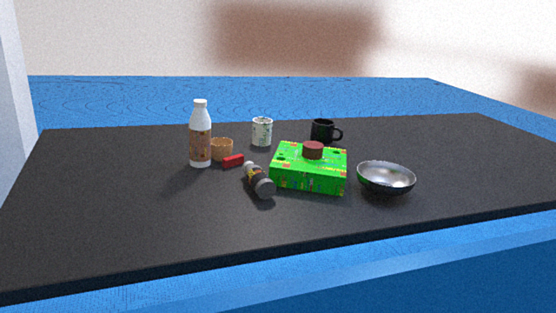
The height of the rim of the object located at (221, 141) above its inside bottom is 4 cm.
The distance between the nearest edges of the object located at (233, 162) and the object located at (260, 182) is 5 cm.
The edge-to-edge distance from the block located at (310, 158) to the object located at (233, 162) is 8 cm.
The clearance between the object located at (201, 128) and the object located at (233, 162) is 3 cm.
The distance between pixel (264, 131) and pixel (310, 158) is 21 cm.
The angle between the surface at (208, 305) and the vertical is 90°.
